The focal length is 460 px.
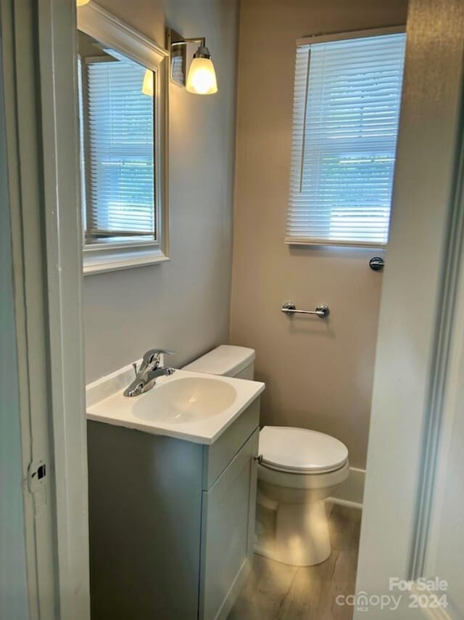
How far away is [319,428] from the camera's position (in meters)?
2.45

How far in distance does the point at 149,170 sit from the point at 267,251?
0.94 metres

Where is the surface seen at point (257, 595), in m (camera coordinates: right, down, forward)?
(0.10, 1.10, 1.78)

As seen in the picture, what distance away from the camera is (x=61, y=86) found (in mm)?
644

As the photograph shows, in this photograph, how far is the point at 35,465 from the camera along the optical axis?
2.21ft

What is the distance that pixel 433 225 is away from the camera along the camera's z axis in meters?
0.54

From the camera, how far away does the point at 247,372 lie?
2.22 m

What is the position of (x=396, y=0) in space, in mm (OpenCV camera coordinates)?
(721, -1352, 2010)

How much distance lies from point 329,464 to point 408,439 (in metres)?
1.39

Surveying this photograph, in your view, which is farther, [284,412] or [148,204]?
[284,412]

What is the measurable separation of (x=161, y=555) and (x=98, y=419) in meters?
0.46

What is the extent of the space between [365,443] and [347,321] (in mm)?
642

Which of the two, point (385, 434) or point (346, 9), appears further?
point (346, 9)

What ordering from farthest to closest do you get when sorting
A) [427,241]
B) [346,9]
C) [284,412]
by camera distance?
[284,412] > [346,9] > [427,241]

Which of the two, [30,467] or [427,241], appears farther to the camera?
[30,467]

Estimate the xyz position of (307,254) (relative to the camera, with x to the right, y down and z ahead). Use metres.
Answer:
(0.39, -0.28, 2.34)

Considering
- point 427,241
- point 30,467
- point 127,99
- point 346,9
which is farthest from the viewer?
point 346,9

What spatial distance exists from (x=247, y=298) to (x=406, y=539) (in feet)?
6.32

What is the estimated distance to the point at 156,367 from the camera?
63.3 inches

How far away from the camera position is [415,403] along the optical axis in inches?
23.3

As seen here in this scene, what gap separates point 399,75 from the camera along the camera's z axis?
2049mm

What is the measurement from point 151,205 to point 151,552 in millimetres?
1145

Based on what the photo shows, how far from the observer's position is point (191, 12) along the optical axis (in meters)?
1.80
